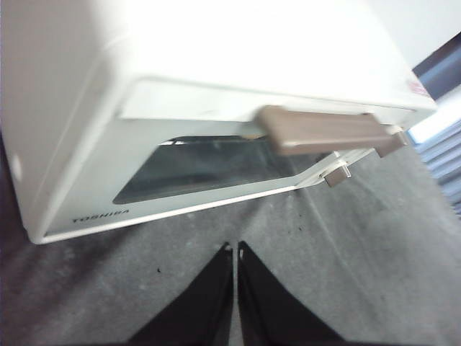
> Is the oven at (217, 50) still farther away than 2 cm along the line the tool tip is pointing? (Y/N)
Y.
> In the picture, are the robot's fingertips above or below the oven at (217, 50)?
Below.
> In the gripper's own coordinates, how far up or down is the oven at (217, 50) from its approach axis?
Up: 7.2 cm.
